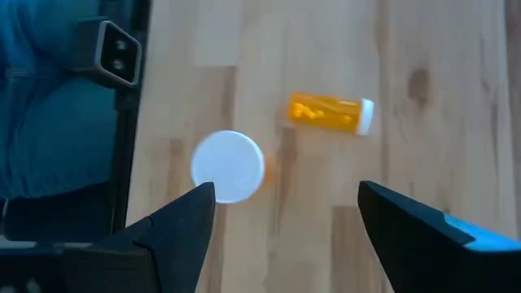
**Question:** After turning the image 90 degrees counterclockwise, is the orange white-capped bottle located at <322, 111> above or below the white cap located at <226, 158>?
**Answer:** Above

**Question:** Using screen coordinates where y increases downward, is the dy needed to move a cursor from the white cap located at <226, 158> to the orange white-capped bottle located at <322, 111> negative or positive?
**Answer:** Negative

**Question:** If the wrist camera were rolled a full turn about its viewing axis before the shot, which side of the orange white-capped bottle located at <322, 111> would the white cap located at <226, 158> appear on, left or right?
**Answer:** Left

